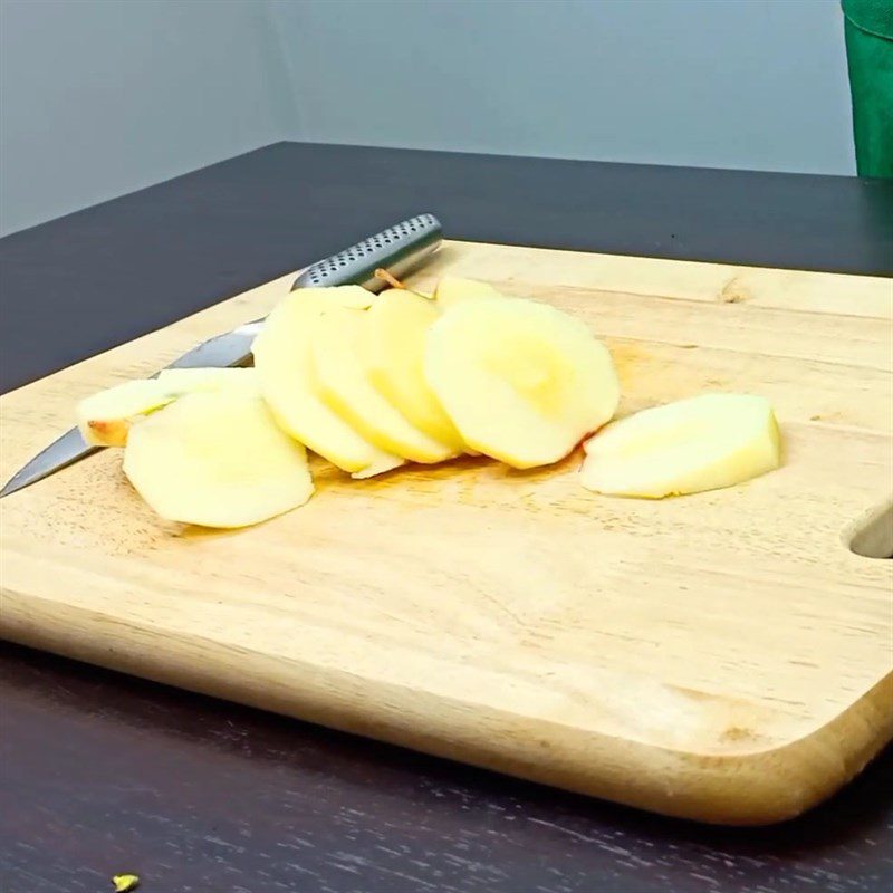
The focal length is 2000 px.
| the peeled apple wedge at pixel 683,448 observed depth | 64.4 centimetres |
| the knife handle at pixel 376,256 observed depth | 83.2 centimetres |
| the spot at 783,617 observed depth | 56.0 centimetres |
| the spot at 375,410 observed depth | 67.8 centimetres |
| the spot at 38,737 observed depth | 60.1 centimetres |
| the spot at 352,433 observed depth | 68.4 centimetres |
